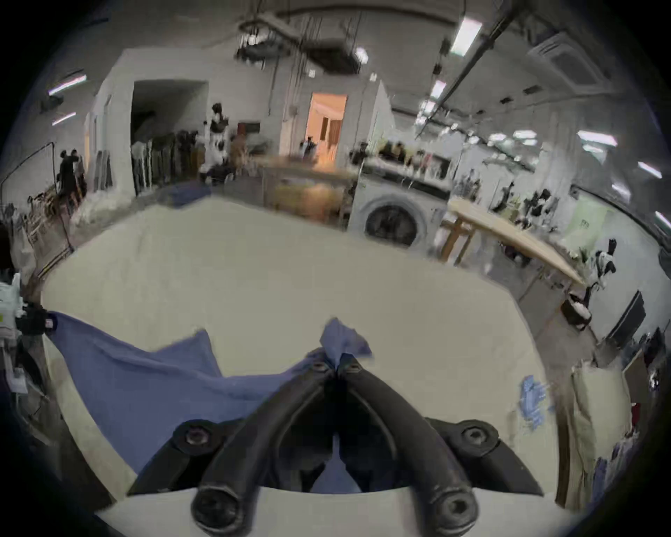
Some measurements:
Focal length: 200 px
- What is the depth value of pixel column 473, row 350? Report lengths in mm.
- Approx. 494 millimetres.
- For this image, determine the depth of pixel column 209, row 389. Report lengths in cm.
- Approx. 29.0 centimetres.
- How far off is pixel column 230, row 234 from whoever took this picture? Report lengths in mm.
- Approx. 848 millimetres.
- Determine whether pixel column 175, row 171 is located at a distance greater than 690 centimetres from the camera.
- No.
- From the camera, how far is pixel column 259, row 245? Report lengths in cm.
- Approx. 81.3 centimetres.
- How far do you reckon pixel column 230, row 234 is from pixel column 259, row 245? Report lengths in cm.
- Approx. 18.5 centimetres.
